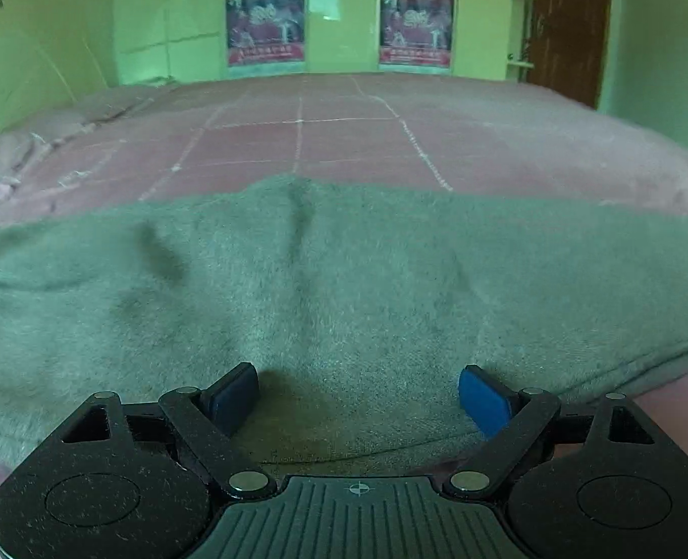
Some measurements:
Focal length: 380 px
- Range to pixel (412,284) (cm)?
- 19.4 cm
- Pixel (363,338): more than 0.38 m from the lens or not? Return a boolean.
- false
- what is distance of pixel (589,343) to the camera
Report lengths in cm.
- 14.8 cm
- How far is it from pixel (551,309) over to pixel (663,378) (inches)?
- 2.8 in
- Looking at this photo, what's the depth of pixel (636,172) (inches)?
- 16.4 in
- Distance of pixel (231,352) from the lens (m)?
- 0.156 m
